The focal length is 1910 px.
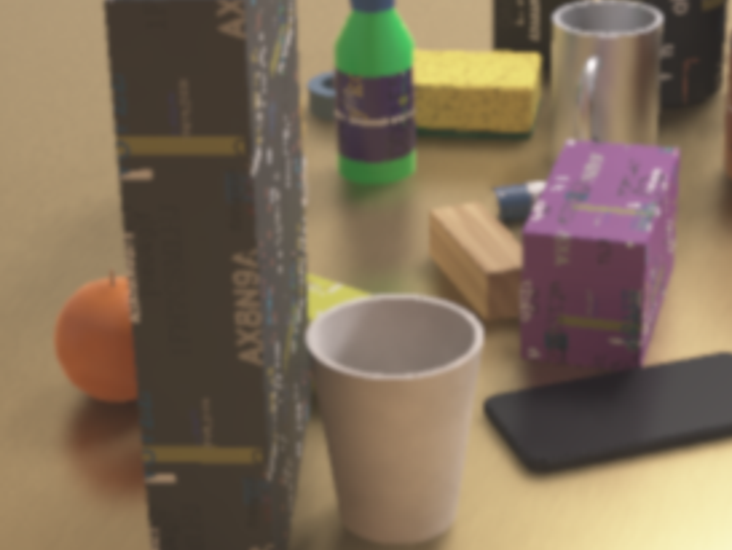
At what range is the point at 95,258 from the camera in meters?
1.176

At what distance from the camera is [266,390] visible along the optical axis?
2.627ft

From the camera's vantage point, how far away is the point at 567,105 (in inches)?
49.46

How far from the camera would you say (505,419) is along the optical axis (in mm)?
980

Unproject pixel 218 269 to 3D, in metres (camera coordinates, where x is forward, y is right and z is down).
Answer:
(0.769, -0.059, -0.002)

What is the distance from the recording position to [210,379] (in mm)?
792

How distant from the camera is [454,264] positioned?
1.127m

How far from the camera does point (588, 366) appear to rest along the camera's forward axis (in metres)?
1.043

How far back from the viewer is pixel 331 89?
139.7 cm

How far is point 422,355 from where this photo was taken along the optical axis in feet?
3.019
